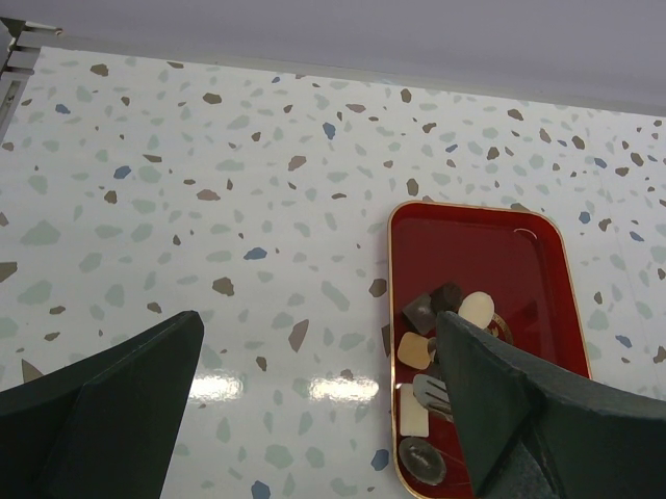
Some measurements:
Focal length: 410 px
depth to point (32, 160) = 14.1 inches
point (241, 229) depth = 14.1 inches
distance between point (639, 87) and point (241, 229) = 20.0 inches
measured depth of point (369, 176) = 15.7 inches
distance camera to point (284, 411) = 12.0 inches
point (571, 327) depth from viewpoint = 13.7 inches
